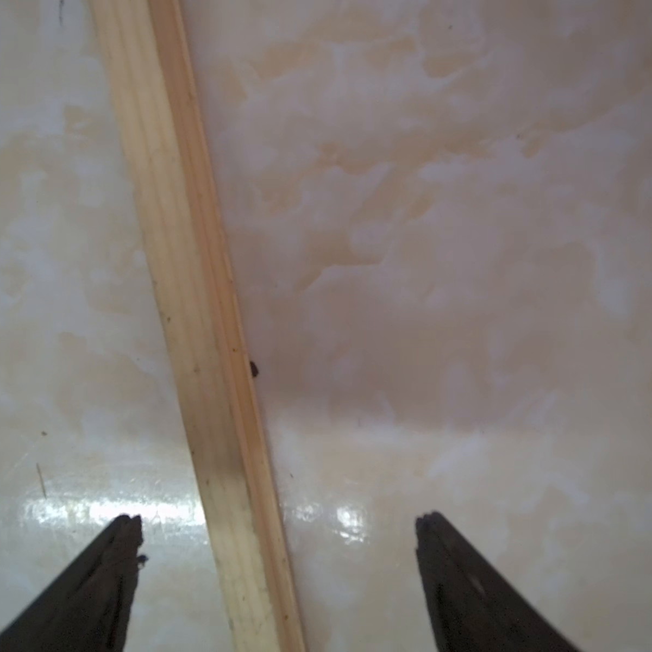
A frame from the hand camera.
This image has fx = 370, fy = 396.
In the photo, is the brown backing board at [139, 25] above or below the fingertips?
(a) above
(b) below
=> a
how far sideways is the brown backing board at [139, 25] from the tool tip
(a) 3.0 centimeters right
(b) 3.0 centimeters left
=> b
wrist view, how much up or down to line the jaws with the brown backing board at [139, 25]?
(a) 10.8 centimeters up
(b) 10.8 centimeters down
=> a
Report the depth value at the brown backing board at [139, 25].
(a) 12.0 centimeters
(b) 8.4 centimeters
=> b
